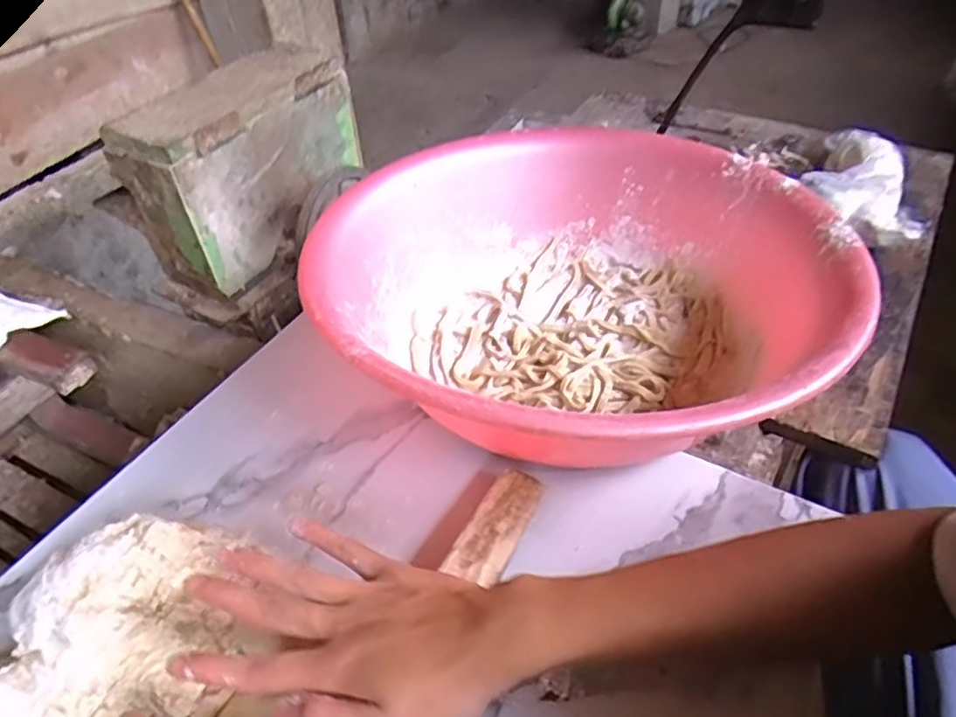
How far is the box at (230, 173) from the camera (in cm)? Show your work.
Edge pixels: (123, 186), (347, 74)
Real size ≈ 37.3 cm
Size in the image = √((347 − 123)² + (186 − 74)²) = 250 px
Focal length ≈ 660 px
Distance = focal length × real size ÷ size in the image = 660 × 37.3 ÷ 250 = 98.5 cm
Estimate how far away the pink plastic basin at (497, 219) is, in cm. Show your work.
Edge pixels: (297, 288), (882, 292)
Real size ≈ 48.5 cm
Size in the image = √((882 − 297)² + (292 − 288)²) = 585 px
Distance = focal length × real size ÷ size in the image = 660 × 48.5 ÷ 585 = 54.7 cm
